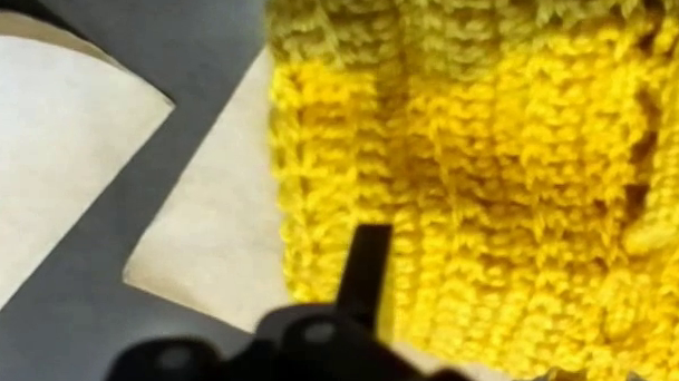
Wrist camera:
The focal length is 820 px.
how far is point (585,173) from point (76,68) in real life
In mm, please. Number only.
137
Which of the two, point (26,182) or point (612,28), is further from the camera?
point (26,182)
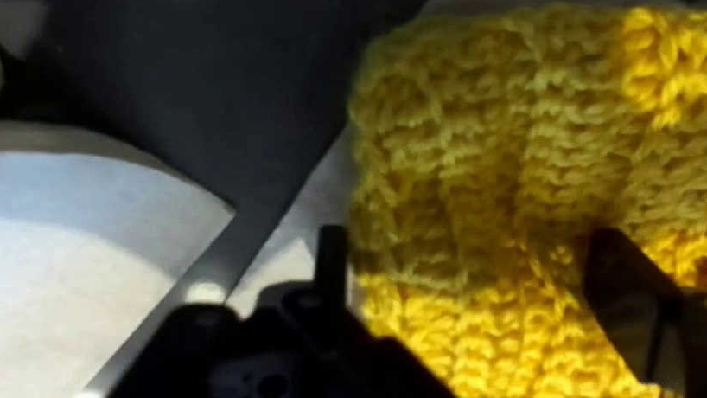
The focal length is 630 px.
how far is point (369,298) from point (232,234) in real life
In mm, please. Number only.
44
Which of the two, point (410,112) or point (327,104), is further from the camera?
point (327,104)
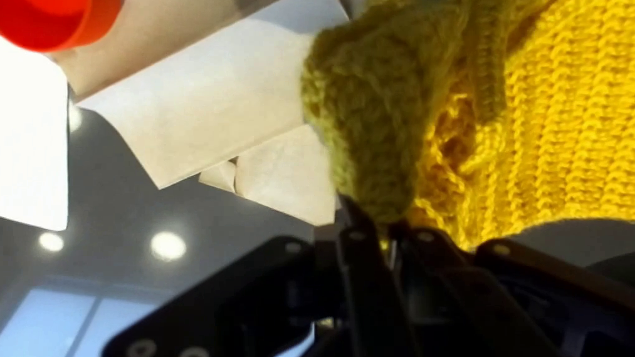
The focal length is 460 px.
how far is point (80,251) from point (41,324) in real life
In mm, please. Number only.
112
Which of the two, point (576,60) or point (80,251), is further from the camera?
point (80,251)
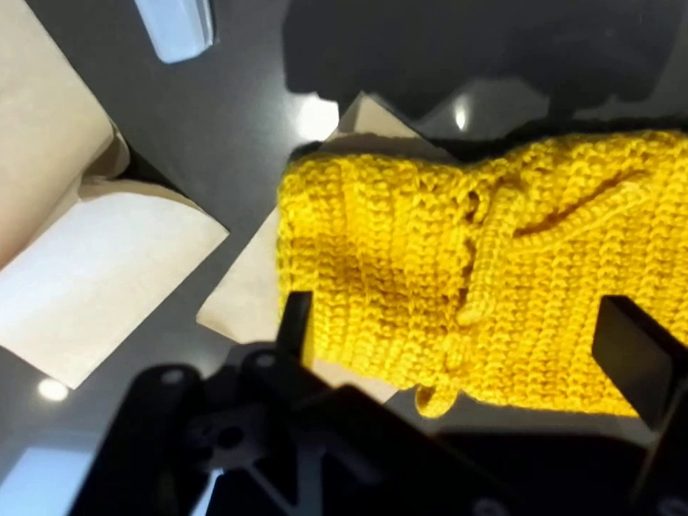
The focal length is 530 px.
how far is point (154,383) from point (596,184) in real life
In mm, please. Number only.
215
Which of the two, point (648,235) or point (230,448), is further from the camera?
point (648,235)
